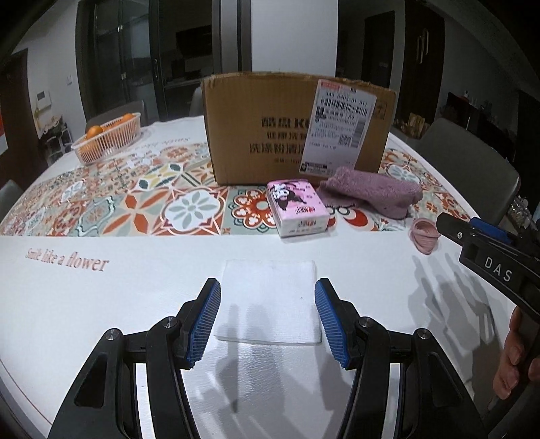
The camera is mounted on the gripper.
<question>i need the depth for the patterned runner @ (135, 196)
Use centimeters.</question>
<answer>27.7 cm.</answer>
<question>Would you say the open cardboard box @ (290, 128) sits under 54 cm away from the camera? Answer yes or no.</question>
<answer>Yes.</answer>
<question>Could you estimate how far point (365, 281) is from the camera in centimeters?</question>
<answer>17.4 cm.</answer>
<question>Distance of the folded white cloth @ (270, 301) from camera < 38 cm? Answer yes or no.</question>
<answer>Yes.</answer>
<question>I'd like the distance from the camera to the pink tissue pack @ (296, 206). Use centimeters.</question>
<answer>20.6 cm.</answer>
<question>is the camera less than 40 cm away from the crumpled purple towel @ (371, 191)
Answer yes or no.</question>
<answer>Yes.</answer>
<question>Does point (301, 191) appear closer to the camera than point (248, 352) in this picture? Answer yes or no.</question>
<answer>No.</answer>
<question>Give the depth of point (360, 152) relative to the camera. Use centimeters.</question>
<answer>23.5 cm.</answer>
